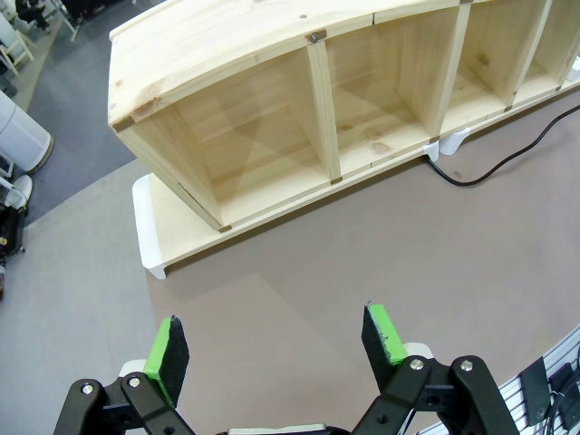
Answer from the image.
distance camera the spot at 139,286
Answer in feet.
5.3 feet.
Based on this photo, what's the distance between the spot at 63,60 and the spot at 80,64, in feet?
1.8 feet.
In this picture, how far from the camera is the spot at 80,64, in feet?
8.9 feet.
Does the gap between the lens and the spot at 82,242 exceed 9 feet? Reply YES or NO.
NO.
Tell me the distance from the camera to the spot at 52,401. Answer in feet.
4.7 feet.
